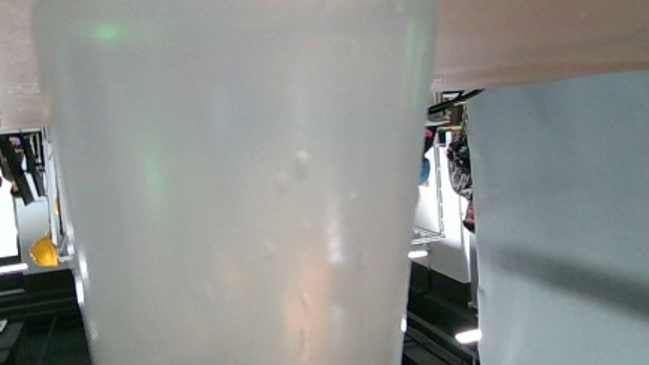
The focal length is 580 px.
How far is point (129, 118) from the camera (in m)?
0.082
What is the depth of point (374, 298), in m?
0.100
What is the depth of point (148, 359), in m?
0.090
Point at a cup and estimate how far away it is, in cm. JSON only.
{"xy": [237, 86], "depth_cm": 7.9}
